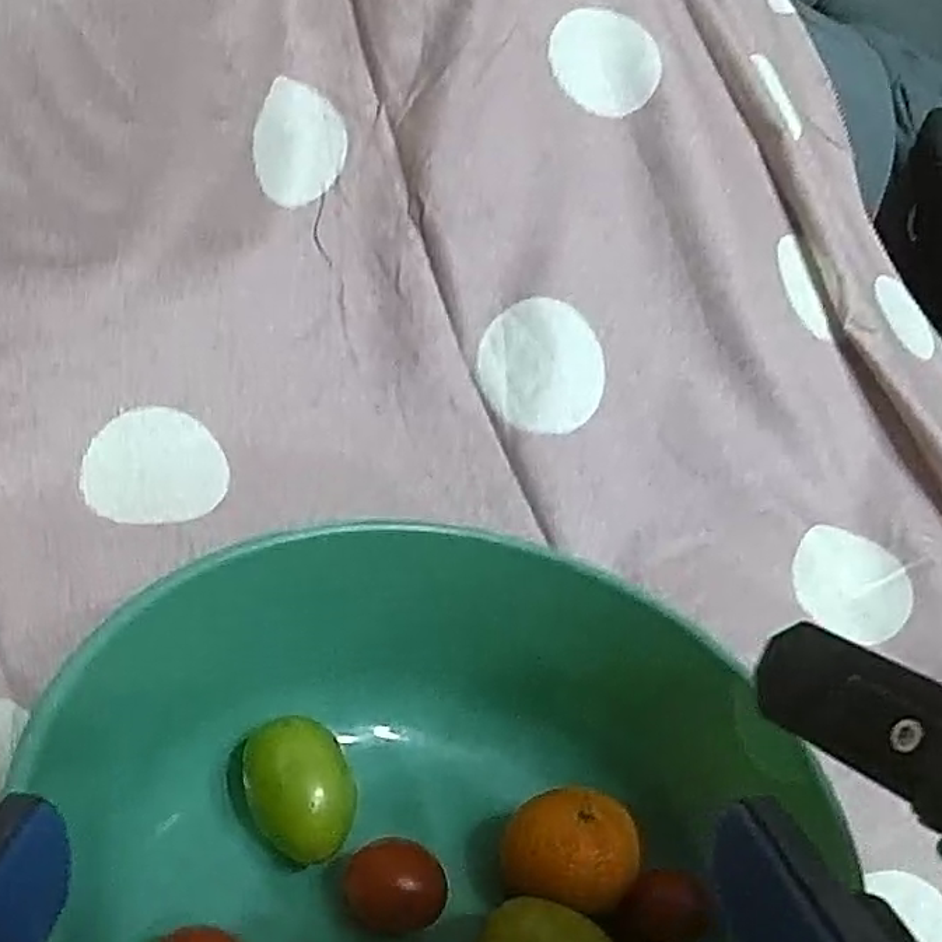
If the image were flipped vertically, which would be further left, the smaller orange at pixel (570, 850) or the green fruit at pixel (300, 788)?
the green fruit
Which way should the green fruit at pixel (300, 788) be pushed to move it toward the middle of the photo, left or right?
right
